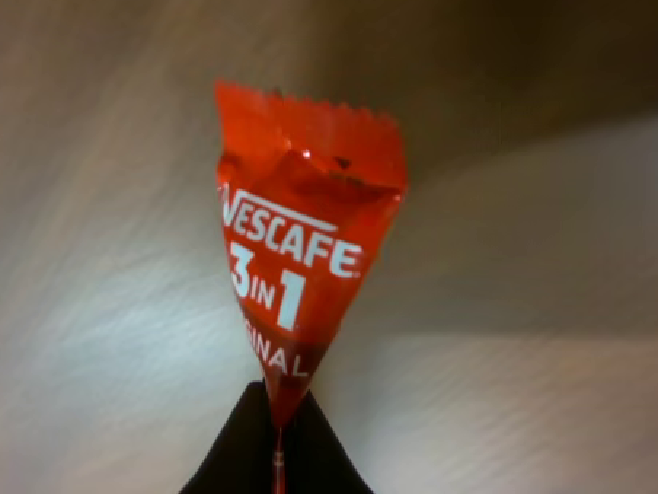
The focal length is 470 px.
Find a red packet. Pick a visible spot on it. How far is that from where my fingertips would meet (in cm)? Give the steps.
Where the fingertips would meet: at (277, 403), depth ≈ 9.5 cm
Red packet: at (313, 181), depth ≈ 7.1 cm
Ahead = object depth - fingertip depth = 7.1 - 9.5 = -2.4 cm
Right of the fingertips ≈ 0.6 cm
Down from the fingertips ≈ -4.2 cm
Total distance = √(ahead² + right² + down²) = √((-2.4)² + 0.6² + (-4.2)²) = 4.9 cm
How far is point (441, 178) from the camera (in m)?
0.094
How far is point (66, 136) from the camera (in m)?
0.115
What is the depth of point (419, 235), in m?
0.099
